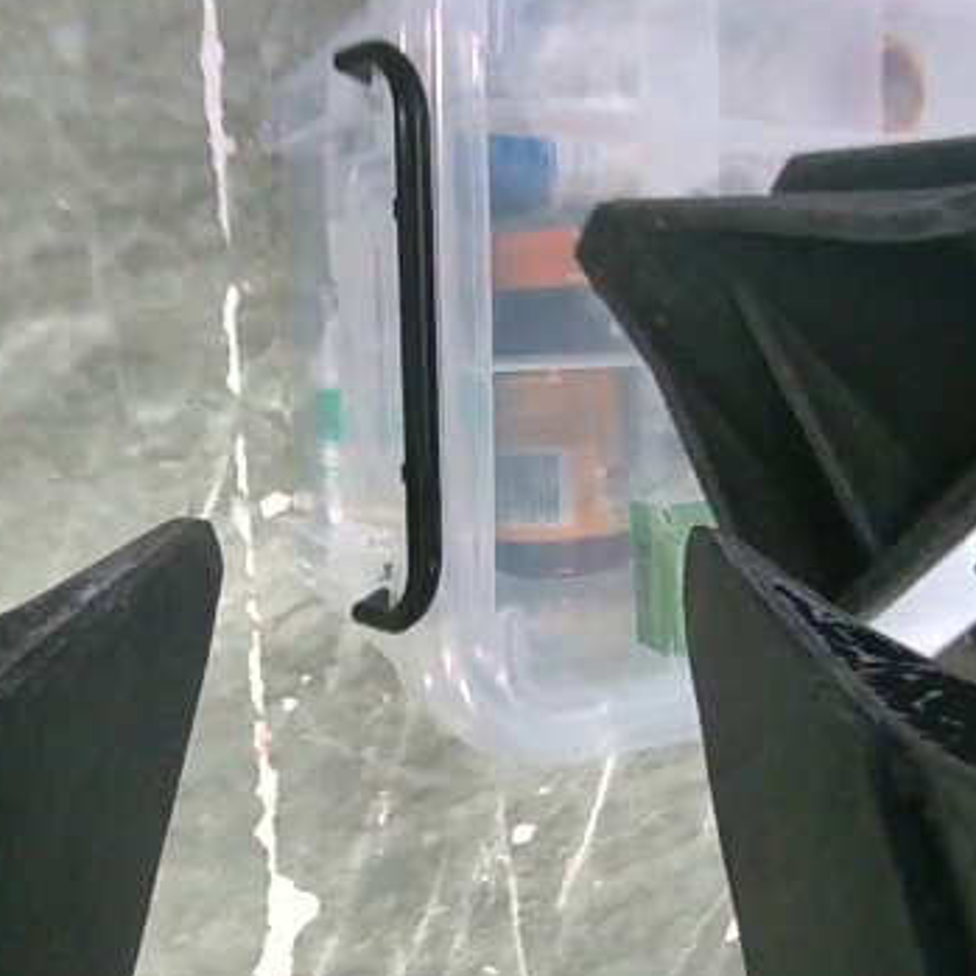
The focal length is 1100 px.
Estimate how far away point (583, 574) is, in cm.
22.2
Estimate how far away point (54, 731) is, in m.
0.09
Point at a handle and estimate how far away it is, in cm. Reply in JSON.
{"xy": [392, 613], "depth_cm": 20.5}
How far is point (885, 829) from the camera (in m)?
0.07
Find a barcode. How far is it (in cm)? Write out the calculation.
Location: (529, 479)
Endpoints: (534, 451), (534, 527)
Size in the image = 527 - 451 = 76 px
Physical size ≈ 1.5 cm
Distance from the camera = focal length · physical size / size in the image = 1100 · 1.5 / 76 = 21.7 cm
